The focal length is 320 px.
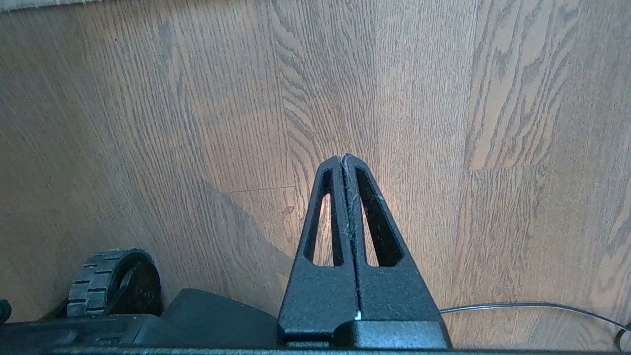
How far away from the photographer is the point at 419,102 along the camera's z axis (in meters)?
0.418

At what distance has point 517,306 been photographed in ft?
1.818

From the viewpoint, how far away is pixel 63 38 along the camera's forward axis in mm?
393

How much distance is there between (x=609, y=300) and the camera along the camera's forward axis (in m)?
0.560

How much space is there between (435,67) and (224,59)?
0.268m

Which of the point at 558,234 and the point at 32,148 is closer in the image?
the point at 32,148

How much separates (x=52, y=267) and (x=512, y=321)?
81.2 cm

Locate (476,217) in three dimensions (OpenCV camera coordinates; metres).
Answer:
(0.245, 0.057, 0.483)

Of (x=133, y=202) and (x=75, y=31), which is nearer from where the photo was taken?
(x=75, y=31)

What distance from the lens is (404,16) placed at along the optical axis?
0.378 meters

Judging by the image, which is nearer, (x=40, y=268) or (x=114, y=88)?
(x=114, y=88)

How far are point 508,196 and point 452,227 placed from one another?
3.64 inches

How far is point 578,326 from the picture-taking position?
578mm

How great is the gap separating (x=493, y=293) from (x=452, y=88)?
36.4cm

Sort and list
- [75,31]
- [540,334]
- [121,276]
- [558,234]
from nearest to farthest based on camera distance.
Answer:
[75,31], [121,276], [558,234], [540,334]

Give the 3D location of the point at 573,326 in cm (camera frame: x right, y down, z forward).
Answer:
(47.0, 26.6, 57.7)

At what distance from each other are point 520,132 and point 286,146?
32.3cm

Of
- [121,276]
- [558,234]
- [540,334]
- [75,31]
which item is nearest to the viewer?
[75,31]

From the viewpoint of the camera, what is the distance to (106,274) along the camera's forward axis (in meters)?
0.424

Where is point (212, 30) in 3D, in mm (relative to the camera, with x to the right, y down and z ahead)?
(-129, -184, 389)

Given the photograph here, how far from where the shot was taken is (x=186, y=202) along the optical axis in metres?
0.486

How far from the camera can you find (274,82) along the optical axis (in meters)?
0.413

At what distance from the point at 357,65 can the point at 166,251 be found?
417 mm
